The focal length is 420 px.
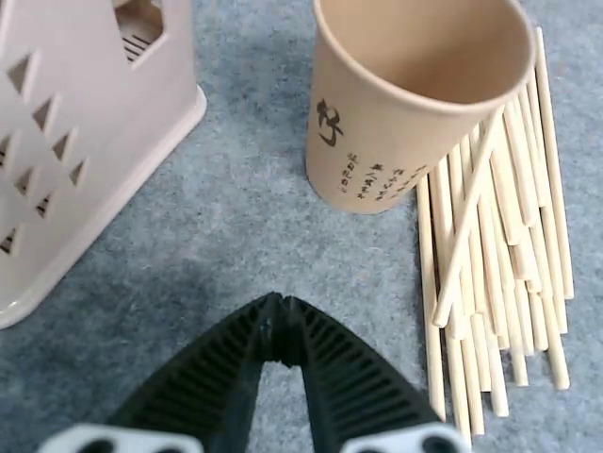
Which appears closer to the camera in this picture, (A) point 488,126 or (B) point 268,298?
(B) point 268,298

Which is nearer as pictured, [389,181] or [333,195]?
[389,181]

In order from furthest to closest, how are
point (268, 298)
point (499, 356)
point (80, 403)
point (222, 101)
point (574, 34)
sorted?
point (574, 34) > point (222, 101) > point (499, 356) > point (80, 403) > point (268, 298)

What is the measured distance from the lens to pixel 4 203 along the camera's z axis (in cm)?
12.1

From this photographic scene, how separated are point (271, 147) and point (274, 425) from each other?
4.78 inches

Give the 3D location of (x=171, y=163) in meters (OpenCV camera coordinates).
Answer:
(-0.063, -0.028, 0.191)

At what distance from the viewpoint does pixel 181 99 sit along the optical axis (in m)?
0.18

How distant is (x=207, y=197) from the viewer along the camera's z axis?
0.19 metres

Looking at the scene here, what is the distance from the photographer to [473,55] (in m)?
0.16

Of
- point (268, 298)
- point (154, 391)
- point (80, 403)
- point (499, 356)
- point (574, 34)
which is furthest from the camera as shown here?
point (574, 34)

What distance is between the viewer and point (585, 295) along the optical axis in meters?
0.20

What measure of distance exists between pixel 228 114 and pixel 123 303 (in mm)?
102

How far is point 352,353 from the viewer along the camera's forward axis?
102 mm

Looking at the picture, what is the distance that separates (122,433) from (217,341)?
1.28 inches

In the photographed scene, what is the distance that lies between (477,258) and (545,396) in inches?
2.38

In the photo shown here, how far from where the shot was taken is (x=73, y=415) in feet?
0.47

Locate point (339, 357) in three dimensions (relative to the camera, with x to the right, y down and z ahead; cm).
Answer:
(0.6, 3.1, 10.1)

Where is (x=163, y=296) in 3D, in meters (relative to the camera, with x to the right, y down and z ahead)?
(-0.058, 0.027, 0.165)

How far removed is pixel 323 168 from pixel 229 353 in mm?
95

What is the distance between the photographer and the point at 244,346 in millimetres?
104

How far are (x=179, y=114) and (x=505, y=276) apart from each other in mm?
161

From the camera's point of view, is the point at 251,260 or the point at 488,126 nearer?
the point at 251,260

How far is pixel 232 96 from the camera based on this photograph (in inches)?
8.51
